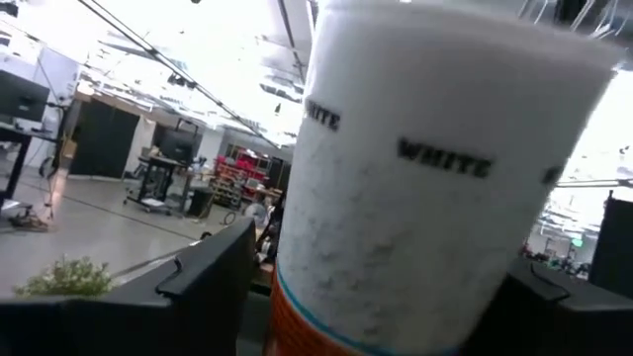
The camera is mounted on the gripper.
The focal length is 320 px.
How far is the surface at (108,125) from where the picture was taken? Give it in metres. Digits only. 4.95
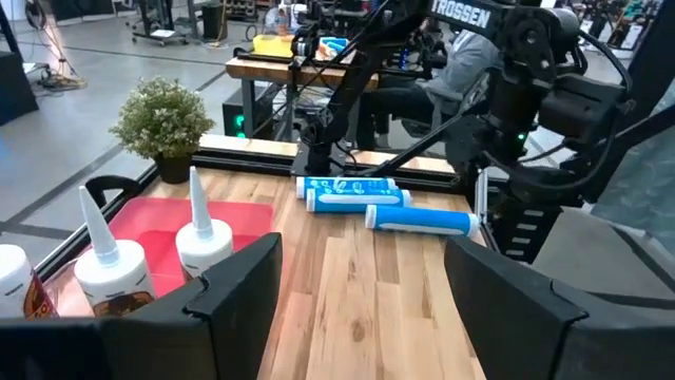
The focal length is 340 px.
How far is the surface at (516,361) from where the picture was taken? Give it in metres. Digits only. 0.07
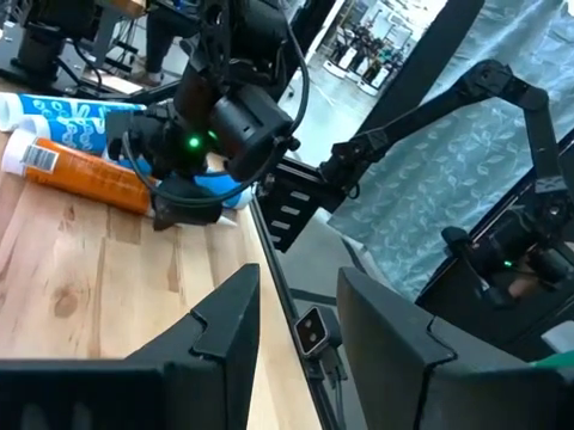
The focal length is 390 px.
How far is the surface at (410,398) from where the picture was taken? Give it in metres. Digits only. 0.06
